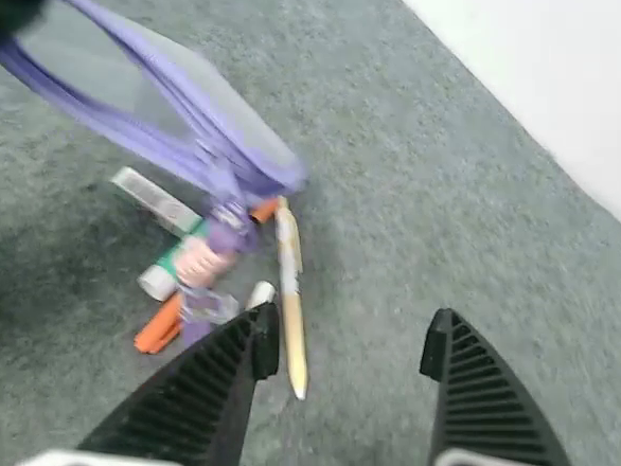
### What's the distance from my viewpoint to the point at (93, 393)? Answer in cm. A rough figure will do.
About 27 centimetres

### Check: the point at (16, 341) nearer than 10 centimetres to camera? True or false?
False

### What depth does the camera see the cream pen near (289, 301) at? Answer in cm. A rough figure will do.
About 33 centimetres

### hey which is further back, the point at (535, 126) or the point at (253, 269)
The point at (535, 126)

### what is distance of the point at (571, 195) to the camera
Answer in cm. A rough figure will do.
About 47 centimetres

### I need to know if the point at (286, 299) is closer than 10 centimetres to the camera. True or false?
False

